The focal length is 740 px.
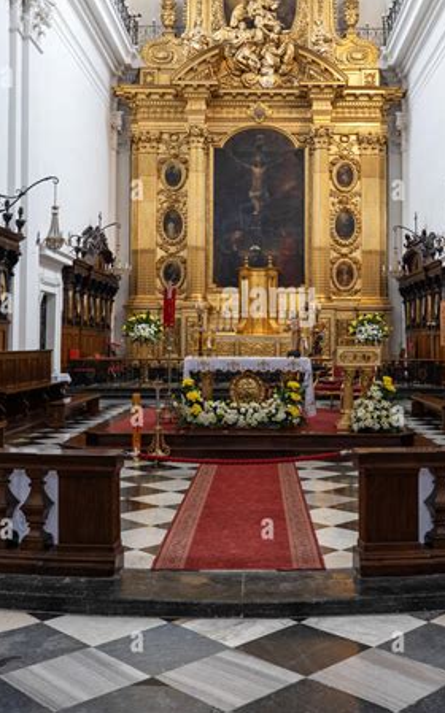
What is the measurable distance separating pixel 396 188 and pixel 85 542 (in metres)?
18.6

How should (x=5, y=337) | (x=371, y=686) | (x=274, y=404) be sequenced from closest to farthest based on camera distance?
(x=371, y=686) < (x=274, y=404) < (x=5, y=337)

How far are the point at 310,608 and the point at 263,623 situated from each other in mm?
253

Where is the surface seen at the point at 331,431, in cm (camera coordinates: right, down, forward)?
(137, 94, 921)

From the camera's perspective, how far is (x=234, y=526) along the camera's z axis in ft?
17.3

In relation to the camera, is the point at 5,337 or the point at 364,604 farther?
the point at 5,337

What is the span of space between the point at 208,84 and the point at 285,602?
1862 centimetres

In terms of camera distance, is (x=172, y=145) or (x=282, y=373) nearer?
(x=282, y=373)

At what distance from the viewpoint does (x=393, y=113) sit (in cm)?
2081

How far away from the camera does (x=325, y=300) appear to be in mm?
19949

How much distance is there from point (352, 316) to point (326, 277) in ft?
4.29

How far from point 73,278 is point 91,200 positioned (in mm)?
2866

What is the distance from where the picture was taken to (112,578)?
158 inches

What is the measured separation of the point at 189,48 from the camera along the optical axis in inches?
821

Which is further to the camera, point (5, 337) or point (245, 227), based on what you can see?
point (245, 227)

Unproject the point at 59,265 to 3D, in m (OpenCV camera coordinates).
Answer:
(-3.41, -1.91, 15.68)

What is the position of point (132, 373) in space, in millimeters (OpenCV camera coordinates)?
(-2335, 453, 19478)

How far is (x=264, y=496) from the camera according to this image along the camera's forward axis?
6.29m

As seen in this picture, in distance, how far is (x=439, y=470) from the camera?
13.2 ft

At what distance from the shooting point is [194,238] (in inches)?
800

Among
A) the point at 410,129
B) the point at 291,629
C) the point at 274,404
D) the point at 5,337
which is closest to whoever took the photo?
the point at 291,629

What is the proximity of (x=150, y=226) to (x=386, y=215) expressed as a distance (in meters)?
6.71

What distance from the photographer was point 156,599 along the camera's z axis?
12.2 feet
